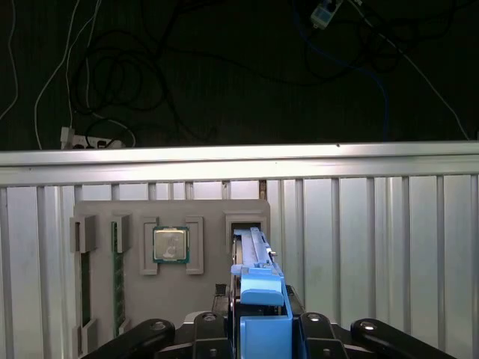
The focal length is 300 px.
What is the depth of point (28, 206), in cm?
31.5
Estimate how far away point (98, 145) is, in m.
1.119
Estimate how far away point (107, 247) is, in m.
0.310
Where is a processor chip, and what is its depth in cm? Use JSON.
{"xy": [170, 241], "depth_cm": 30.1}
